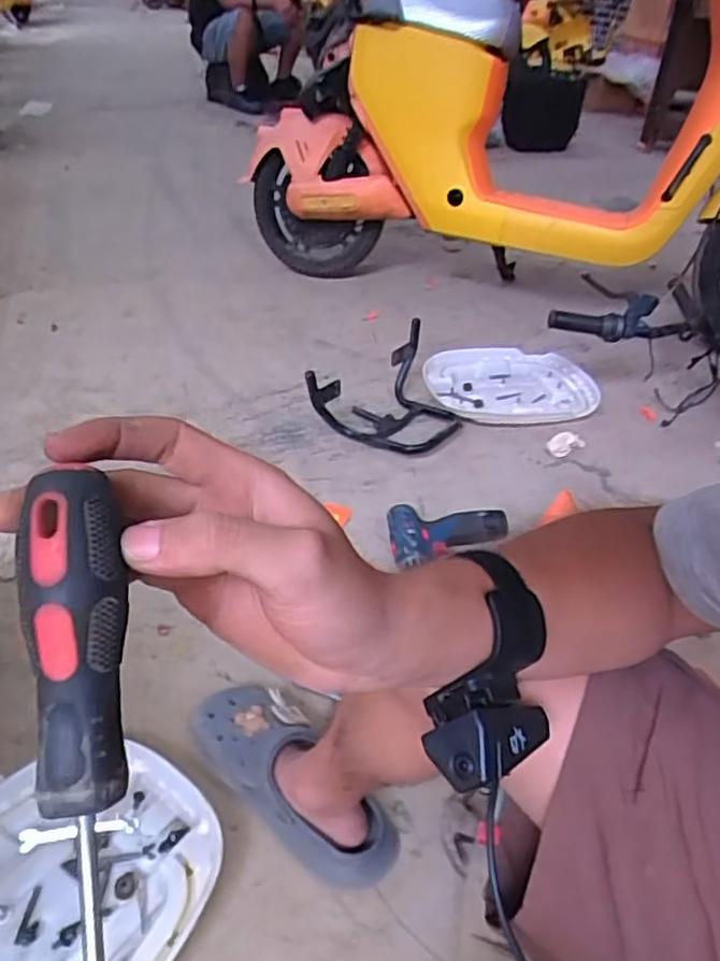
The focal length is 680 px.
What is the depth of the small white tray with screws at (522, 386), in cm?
152.5
